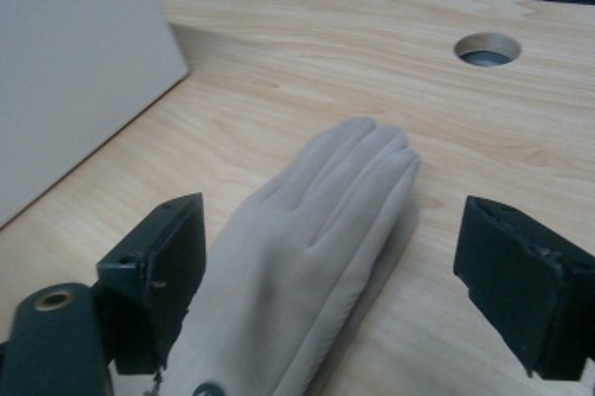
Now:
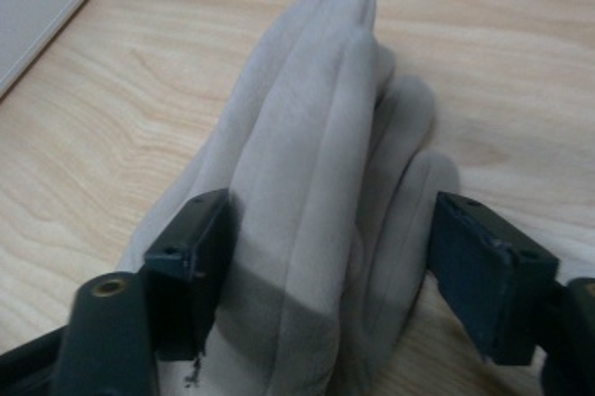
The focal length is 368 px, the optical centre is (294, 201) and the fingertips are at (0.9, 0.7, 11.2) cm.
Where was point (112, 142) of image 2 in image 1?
[201, 174]
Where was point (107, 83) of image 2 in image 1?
[196, 137]
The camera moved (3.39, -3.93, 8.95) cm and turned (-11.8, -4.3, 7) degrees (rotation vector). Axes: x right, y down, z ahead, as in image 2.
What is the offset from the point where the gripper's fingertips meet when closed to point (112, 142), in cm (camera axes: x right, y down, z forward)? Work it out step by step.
Match in image 1: (201, 174)
Lens distortion: small
Corrected for the turn = (201, 174) rotated by (11.8, 4.3, -7) degrees = (220, 107)
Parallax in x = 220 - 112 = 108 px
Pixels from centre = 220 - 294 = -74 px
Depth = (focal length * move right - pixels from centre * move ahead) / parallax = (368 * 3.39 - (-74) * 8.95) / 108 = (1247.52 - (-662.3)) / 108 = 1909.82 / 108 = 17.7 cm
Right of the camera = (x - centre x) * depth / focal length = (112 - 294) * 17.7 / 368 = -8.8 cm
Down from the camera = (y - centre y) * depth / focal length = (142 - 201) * 17.7 / 368 = -2.8 cm
Offset = (right, down, depth) - fingertips = (-8.8, -2.8, 17.7) - (0.9, 0.7, 11.2) = (-9.7, -3.5, 6.5) cm
Would closing now pinch that exact spot? no
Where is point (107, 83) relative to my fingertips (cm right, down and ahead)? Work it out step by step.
Match in image 1: (196, 137)
Lens distortion: small
Corrected for the turn = (196, 137) rotated by (11.8, 4.3, -7) degrees = (208, 69)
Parallax in x = 208 - 107 = 101 px
Pixels from centre = 208 - 294 = -86 px
Depth = (focal length * move right - pixels from centre * move ahead) / parallax = (368 * 3.39 - (-86) * 8.95) / 101 = (1247.52 - (-769.7)) / 101 = 2017.22 / 101 = 20.0 cm
Right of the camera ≈ -10.3 cm
Down from the camera ≈ -6.5 cm
Offset = (right, down, depth) - fingertips = (-10.3, -6.5, 20.0) - (0.9, 0.7, 11.2) = (-11.2, -7.2, 8.8) cm
Would closing now pinch that exact spot? no
